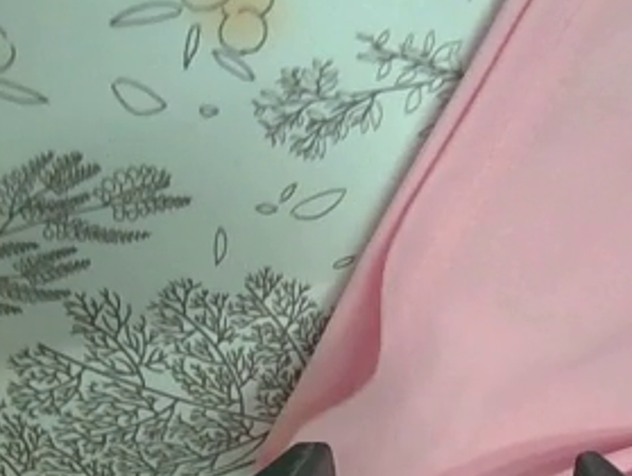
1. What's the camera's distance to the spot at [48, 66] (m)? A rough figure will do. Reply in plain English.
The spot at [48, 66] sits 0.16 meters from the camera.
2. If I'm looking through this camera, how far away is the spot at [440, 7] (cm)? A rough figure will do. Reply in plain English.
In this image, the depth of the spot at [440, 7] is roughly 17 centimeters.
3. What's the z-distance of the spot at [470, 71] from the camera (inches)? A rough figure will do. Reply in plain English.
The spot at [470, 71] has a depth from the camera of 7 inches.
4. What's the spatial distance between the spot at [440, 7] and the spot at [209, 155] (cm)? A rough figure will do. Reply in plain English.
Going straight from the spot at [440, 7] to the spot at [209, 155] covers 5 centimeters.
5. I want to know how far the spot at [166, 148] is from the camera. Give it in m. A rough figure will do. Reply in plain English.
Along the camera's viewing axis, the spot at [166, 148] is 0.17 meters out.
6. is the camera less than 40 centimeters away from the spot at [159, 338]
yes
